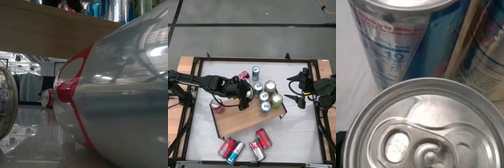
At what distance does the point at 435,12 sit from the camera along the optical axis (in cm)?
8.5

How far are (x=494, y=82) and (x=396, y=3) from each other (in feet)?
0.335

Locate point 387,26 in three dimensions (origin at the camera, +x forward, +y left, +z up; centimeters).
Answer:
(9.1, 1.3, 2.2)

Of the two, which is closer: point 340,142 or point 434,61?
point 340,142

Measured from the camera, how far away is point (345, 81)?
367 mm

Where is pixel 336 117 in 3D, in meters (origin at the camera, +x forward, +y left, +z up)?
(0.344, 0.127, -0.051)

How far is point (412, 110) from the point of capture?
7.7cm

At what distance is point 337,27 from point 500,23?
0.342 metres

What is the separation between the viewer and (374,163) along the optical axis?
0.227 ft

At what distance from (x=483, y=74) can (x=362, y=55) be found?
26.6cm

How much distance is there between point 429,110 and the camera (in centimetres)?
7.7

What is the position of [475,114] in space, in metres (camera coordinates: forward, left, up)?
(0.078, -0.018, -0.010)

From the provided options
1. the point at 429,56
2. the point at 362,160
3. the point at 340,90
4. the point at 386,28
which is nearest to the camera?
the point at 362,160

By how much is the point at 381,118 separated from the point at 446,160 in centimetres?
2.4

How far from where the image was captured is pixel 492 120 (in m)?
0.078

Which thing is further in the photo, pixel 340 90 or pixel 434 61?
pixel 340 90

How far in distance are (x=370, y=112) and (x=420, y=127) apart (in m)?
0.017

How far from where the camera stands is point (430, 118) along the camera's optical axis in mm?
76

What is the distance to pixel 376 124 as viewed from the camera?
75 millimetres

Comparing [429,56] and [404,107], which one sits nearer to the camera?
[404,107]

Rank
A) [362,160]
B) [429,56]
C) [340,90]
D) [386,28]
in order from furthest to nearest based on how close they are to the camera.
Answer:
[340,90], [429,56], [386,28], [362,160]

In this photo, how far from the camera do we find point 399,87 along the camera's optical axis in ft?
0.263
